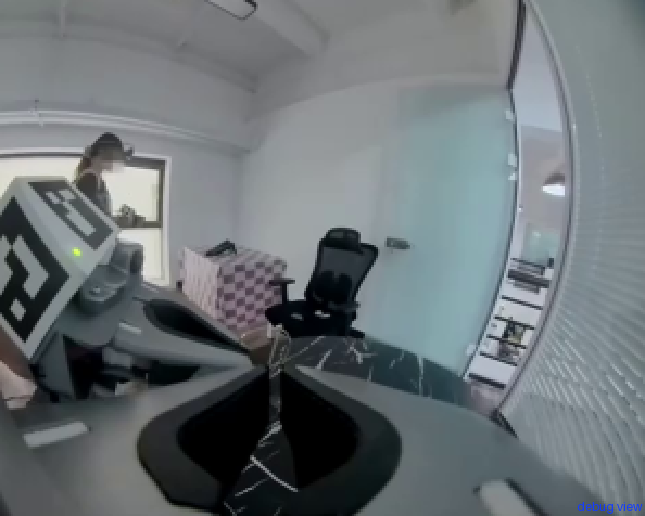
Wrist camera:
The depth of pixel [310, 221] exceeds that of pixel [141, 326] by 2.1 meters.
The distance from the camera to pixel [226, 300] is 1.3 meters.
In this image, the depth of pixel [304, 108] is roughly 2.1 meters.
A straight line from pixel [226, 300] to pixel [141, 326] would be 1.4 meters long.
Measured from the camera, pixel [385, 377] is 0.6 meters away.
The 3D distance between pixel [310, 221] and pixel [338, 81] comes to 1.6 meters.
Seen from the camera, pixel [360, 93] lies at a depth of 1.8 meters.
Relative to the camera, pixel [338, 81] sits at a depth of 1.9 meters.
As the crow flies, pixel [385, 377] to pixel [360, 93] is 2.3 meters.
